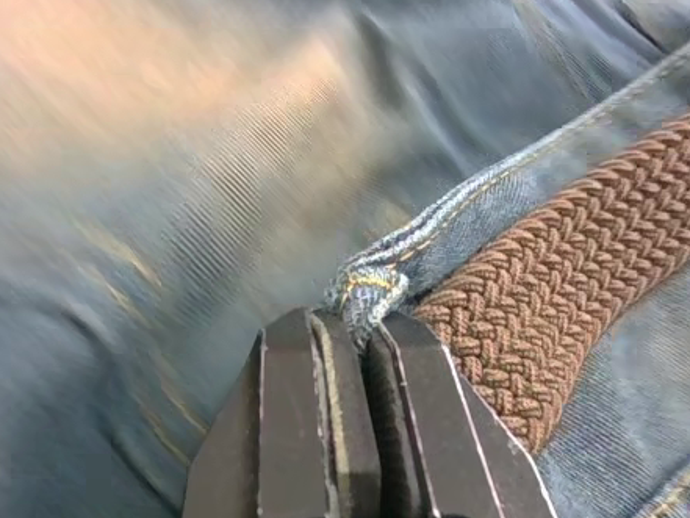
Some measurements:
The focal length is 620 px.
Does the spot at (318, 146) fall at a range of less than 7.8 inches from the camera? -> yep
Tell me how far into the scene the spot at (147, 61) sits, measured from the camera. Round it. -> 6 inches
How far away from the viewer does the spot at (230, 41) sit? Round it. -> 6 inches
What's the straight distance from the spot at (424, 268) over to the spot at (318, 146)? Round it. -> 2 inches
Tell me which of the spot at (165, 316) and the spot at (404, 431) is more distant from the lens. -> the spot at (165, 316)
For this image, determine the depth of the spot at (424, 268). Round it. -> 4 inches
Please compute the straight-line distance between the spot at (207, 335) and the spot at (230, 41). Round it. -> 3 inches
